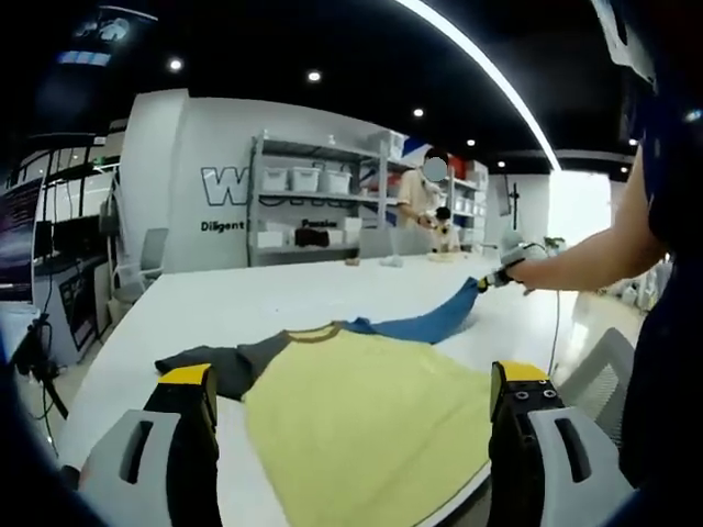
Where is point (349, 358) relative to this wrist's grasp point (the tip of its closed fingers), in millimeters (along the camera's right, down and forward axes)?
(-9, 122, 275)

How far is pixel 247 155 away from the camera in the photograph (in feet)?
7.705

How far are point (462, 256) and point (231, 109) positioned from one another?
3.025 meters

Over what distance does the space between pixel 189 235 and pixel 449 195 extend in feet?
12.694

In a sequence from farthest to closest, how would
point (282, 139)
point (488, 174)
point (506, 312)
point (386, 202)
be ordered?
point (488, 174) > point (386, 202) > point (282, 139) > point (506, 312)

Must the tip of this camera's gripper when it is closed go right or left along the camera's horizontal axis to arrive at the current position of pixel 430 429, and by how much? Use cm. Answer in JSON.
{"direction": "right", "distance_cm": 9.6}

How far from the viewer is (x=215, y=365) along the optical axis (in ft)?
1.048

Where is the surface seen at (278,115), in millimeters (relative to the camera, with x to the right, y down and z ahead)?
(-991, -1880, 2432)

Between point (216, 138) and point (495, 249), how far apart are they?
324.5 cm

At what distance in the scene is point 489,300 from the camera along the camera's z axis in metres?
0.722

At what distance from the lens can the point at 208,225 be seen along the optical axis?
2246 mm

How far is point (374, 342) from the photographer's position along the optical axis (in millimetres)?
460

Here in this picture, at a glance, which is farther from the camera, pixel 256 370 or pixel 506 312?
pixel 506 312

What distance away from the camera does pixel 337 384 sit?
325 mm

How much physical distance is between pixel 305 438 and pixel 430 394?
191 millimetres

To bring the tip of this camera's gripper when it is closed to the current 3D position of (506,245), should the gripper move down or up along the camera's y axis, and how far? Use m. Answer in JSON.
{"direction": "up", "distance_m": 0.092}

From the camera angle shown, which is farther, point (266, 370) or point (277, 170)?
point (277, 170)

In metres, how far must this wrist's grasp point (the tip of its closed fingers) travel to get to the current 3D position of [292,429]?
0.200

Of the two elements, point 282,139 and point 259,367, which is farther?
point 282,139

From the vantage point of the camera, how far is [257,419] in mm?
232

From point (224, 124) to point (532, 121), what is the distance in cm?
396.8

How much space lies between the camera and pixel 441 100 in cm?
278.7

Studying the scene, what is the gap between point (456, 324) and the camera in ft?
1.741

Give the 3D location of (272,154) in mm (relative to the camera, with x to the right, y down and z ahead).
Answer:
(-1002, -1312, 2473)

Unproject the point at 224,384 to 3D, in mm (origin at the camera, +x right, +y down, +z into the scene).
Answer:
(-202, 187, 282)

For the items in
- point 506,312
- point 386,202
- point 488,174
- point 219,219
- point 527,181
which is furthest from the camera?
point 488,174

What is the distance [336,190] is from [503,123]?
3486 mm
